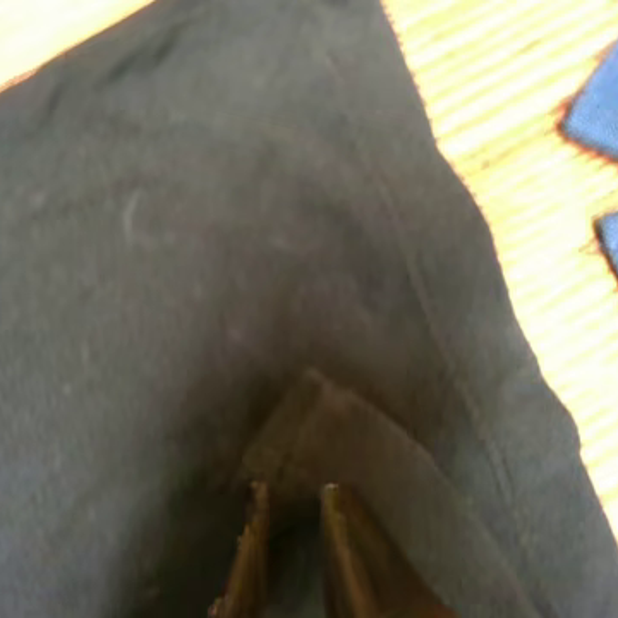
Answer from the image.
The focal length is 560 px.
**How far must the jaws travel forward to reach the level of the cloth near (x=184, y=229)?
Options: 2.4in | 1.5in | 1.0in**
2.4in

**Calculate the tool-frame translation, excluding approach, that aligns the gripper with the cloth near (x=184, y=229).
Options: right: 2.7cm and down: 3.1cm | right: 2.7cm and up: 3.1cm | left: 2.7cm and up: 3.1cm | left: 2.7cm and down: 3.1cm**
left: 2.7cm and up: 3.1cm

